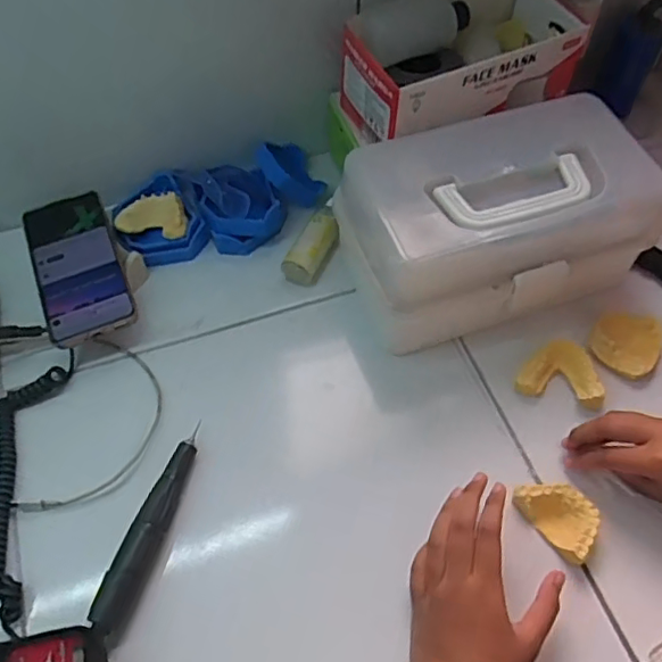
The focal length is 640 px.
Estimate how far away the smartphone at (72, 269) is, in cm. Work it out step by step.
Edge pixels: (54, 202), (96, 334)
Physical size across the view ~ 12.7 cm
Size in pixels = sqrt((96 - 54)**2 + (334 - 202)**2) = 139 px
Depth = focal length * physical size / size in pixels = 640 * 12.7 / 139 = 58.5 cm
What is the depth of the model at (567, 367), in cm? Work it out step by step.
Edge pixels: (516, 376), (605, 396)
Physical size across the view ~ 8.1 cm
Size in pixels = sqrt((605 - 516)**2 + (396 - 376)**2) = 91 px
Depth = focal length * physical size / size in pixels = 640 * 8.1 / 91 = 57.0 cm
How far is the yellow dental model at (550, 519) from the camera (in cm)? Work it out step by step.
Edge pixels: (516, 487), (588, 558)
Physical size across the view ~ 7.9 cm
Size in pixels = sqrt((588 - 516)**2 + (558 - 487)**2) = 101 px
Depth = focal length * physical size / size in pixels = 640 * 7.9 / 101 = 50.1 cm
